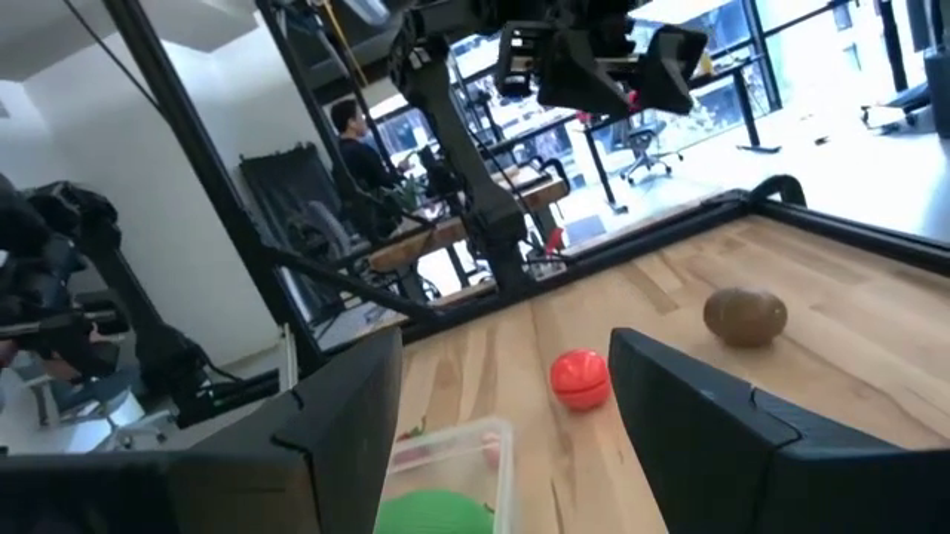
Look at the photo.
[INFO] required TCP move to reach the red ball: 8.3cm right, then 18.5cm down, then 27.1cm forward.
